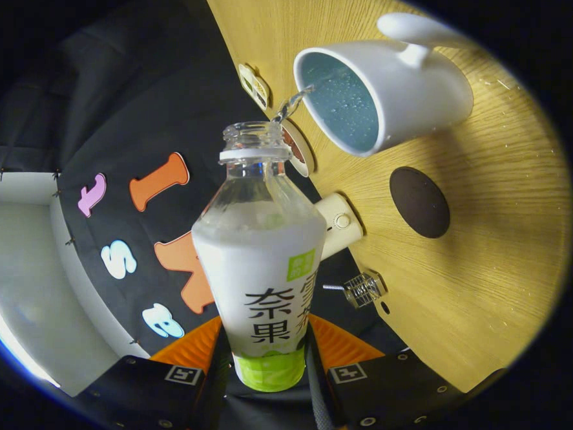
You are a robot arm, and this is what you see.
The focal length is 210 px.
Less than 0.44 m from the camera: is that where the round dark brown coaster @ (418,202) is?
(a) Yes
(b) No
(a)
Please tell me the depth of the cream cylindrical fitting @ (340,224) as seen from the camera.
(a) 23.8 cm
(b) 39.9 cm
(b)
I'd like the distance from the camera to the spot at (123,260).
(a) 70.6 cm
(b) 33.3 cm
(a)
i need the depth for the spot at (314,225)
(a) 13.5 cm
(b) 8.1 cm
(b)
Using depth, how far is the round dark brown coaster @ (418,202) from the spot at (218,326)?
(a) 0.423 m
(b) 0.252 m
(b)
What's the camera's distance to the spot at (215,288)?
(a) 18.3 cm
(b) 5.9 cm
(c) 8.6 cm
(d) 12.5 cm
(c)
